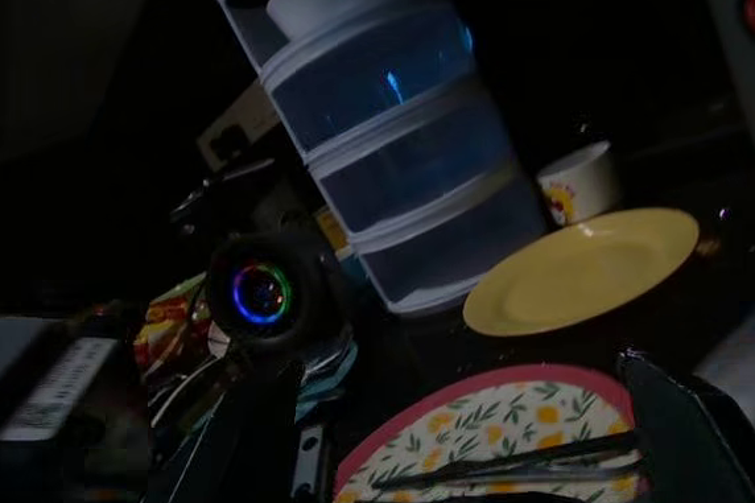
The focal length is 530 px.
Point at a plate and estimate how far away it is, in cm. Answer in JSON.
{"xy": [602, 262], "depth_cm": 50.6}
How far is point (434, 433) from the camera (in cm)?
36.6
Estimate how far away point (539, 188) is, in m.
0.618
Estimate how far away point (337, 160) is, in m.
0.571
